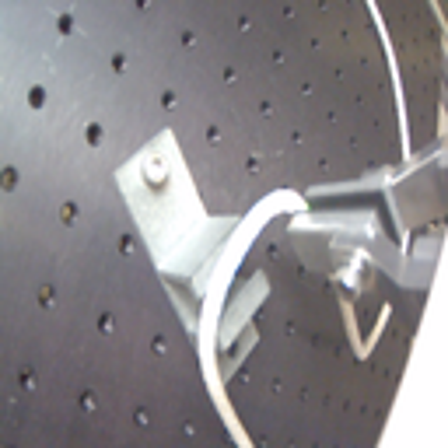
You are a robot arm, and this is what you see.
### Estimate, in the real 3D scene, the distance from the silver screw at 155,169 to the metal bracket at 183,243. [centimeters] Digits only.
2.5

